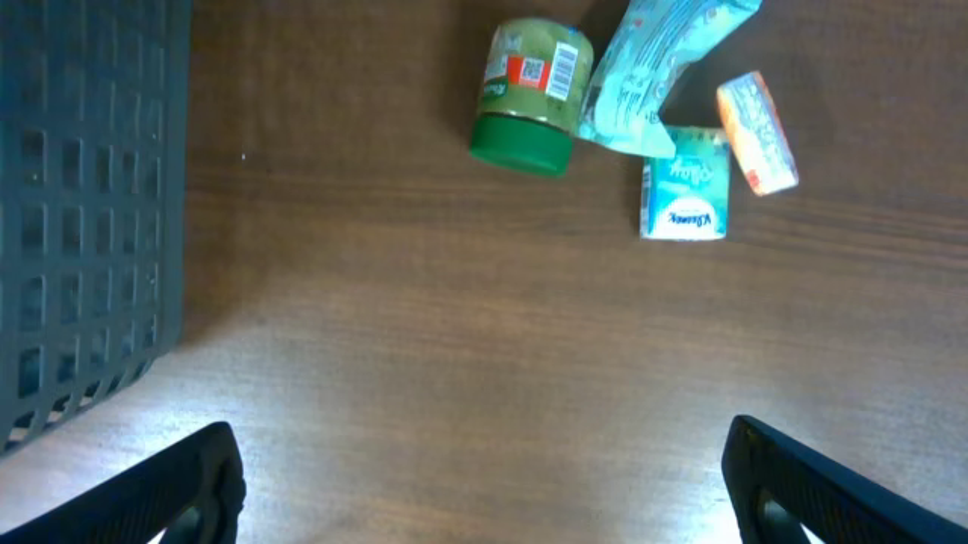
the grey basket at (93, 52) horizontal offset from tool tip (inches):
left: 8.5
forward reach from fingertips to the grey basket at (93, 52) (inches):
8.8
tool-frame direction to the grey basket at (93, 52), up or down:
up
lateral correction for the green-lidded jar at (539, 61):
right
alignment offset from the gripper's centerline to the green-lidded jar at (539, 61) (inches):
right: 1.3, up: 2.3
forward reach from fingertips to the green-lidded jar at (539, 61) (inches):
9.8
